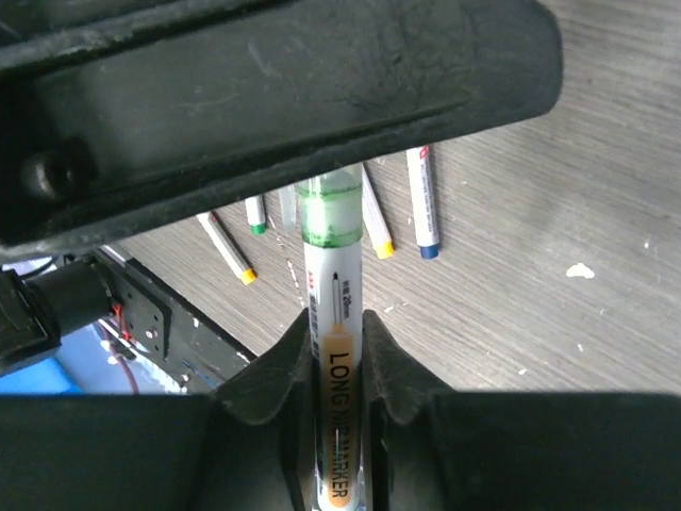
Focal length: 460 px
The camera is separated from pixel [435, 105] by 63 mm.
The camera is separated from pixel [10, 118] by 61 mm.
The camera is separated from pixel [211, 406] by 40 mm.
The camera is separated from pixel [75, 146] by 65 mm.
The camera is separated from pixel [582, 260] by 193 mm.
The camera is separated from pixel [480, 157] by 203 mm.
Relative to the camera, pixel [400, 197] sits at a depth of 235 mm.
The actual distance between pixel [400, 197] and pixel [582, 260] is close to 89 mm.
